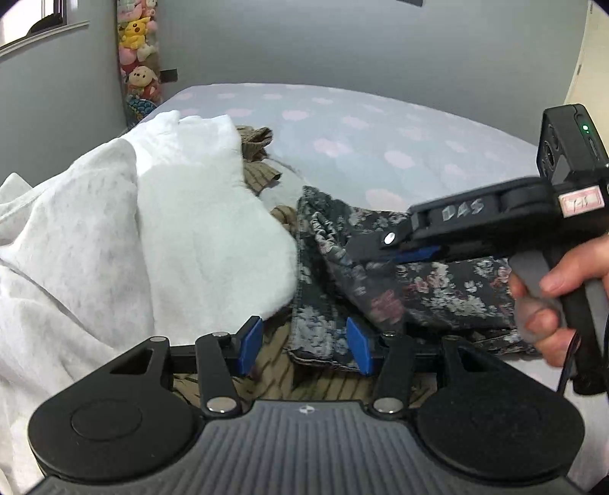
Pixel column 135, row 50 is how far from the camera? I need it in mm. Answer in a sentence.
The range from the camera to pixel column 135, row 50 is 1148 millimeters.
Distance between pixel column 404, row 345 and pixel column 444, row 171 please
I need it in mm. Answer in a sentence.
In the real scene, pixel column 404, row 345 and pixel column 444, row 171 are separated by 590 millimeters, point to point.
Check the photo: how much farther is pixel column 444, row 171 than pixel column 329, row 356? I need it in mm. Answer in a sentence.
The distance from the camera to pixel column 444, row 171 exceeds that to pixel column 329, row 356 by 349 millimeters.
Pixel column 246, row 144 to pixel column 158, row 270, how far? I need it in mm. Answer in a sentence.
The direct distance between pixel column 246, row 144 and pixel column 158, row 270 works out to 209 millimeters.
